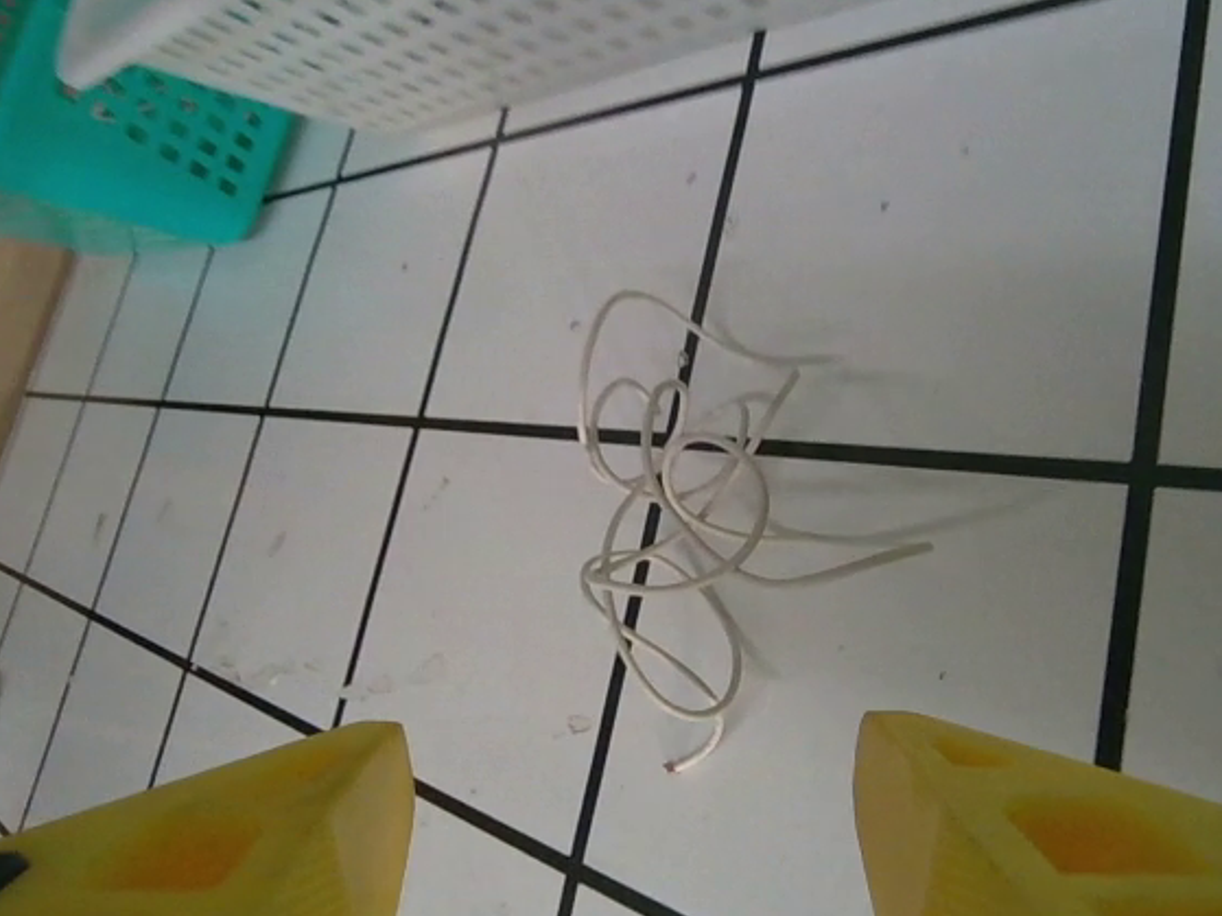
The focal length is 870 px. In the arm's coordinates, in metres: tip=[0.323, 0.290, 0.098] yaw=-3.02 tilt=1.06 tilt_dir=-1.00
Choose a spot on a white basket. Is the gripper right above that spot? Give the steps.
White basket: pixel (359, 18)
Going straight down, the gripper lands at: (917, 791)
Offset right in the picture ≈ -0.083 m
Offset up in the picture ≈ 0.184 m
Picture right, in the arm's axes = (cos(yaw), sin(yaw)) = (cos(-3.02), sin(-3.02)) = (-0.993, -0.121)
Picture up, in the arm's axes = (-sin(yaw), cos(yaw)) = (0.121, -0.993)
Move = offset right × picture right + offset up × picture up = -0.083 × (-0.993, -0.121) + 0.184 × (0.121, -0.993) = (0.105, -0.173) m
New position = tip + move = (0.323, 0.290) + (0.105, -0.173) = (0.428, 0.117) m
Length of the move = √(0.105² + (-0.173)²) = 0.202 m
Lined up (within 0.02 m)? 0.202 ≥ 0.02, so no
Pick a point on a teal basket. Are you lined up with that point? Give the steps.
Teal basket: pixel (151, 160)
Going straight down, the gripper lands at: (917, 791)
Offset right in the picture ≈ -0.234 m
Offset up in the picture ≈ 0.235 m
Picture right, in the arm's axes = (cos(yaw), sin(yaw)) = (cos(-3.02), sin(-3.02)) = (-0.993, -0.121)
Picture up, in the arm's axes = (-sin(yaw), cos(yaw)) = (0.121, -0.993)
Move = offset right × picture right + offset up × picture up = -0.234 × (-0.993, -0.121) + 0.235 × (0.121, -0.993) = (0.261, -0.205) m
New position = tip + move = (0.323, 0.290) + (0.261, -0.205) = (0.584, 0.085) m
Length of the move = √(0.261² + (-0.205)²) = 0.332 m
Lined up (within 0.02 m)? 0.332 ≥ 0.02, so no
